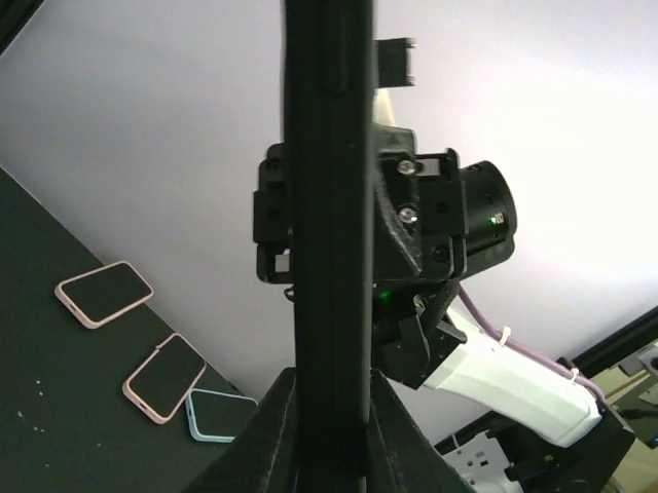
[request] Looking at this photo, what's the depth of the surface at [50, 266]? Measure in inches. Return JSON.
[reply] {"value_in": 21.6}
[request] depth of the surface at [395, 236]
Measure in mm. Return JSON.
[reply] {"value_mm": 145}
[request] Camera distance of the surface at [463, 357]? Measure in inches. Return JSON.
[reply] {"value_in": 12.2}
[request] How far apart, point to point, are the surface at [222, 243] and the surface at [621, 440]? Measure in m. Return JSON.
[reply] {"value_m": 0.576}
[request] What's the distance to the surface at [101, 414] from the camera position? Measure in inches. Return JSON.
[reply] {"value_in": 18.4}
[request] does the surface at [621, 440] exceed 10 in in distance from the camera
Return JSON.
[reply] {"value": true}
